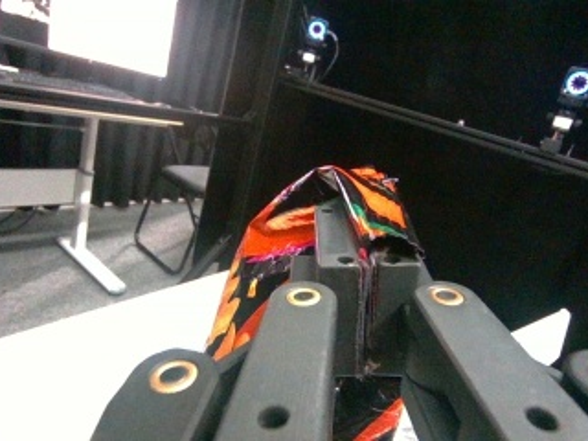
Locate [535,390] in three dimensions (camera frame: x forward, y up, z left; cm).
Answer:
(5.1, -2.3, -3.2)

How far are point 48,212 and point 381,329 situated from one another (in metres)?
2.428

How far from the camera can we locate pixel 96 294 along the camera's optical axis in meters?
1.605

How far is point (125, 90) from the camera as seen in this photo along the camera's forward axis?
6.854 ft

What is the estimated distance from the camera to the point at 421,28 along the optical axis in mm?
1311

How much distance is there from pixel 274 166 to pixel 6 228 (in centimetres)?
128.8

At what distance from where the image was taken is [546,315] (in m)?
1.180

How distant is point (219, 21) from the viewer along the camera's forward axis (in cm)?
235.8

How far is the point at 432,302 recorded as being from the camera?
72 mm

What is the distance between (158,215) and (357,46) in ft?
5.197

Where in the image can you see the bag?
[342, 197]

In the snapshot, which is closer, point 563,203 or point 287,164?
point 563,203

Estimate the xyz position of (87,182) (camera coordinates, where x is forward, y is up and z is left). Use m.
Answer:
(1.722, 0.159, 0.869)

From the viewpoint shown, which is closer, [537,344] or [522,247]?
[537,344]

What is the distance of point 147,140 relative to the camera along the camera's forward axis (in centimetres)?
240.5

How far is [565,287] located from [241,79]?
1296mm

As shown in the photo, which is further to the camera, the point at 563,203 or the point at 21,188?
the point at 21,188

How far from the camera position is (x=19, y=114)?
5.852ft
